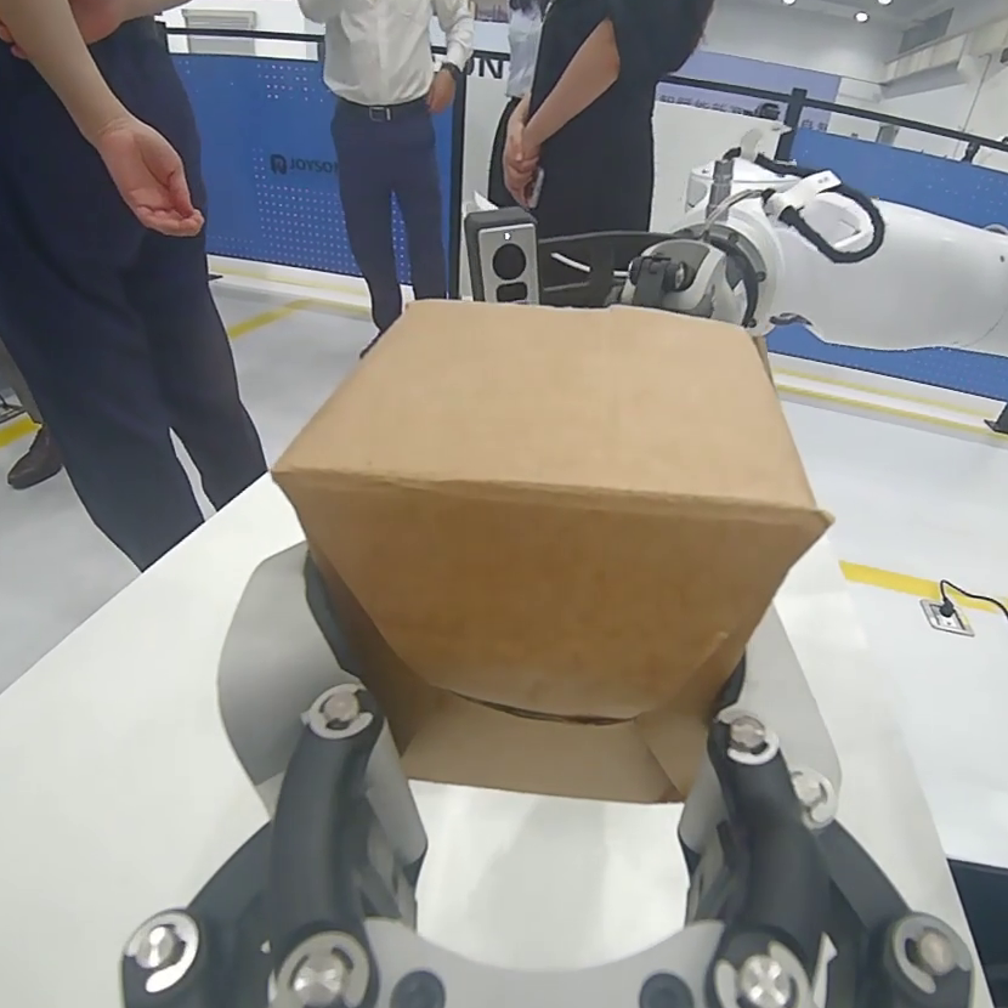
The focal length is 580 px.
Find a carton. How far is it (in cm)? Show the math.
Location: (548, 522)
Endpoints: (306, 537), (792, 565)
Span in pixels = √((792 − 306)² + (565 − 537)²) = 487 px
Actual span ≈ 6.8 cm
Depth = focal length × actual span / span in pixels = 580 × 6.8 / 487 = 8.1 cm
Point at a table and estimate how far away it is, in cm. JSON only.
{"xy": [24, 864], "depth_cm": 26.6}
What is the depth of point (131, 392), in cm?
81.3
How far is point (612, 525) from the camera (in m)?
0.074
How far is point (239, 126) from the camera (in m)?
2.681
